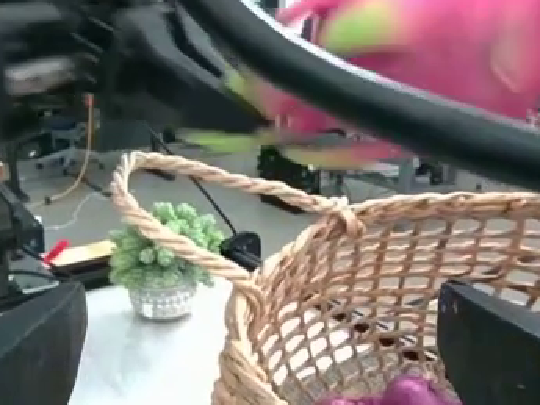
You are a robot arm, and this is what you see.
Left or right: which way must the jaws travel to line up with the basket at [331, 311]?
Right
How far forward along the tool axis does the basket sit relative to the gripper's fingertips?
Roughly 10.8 in
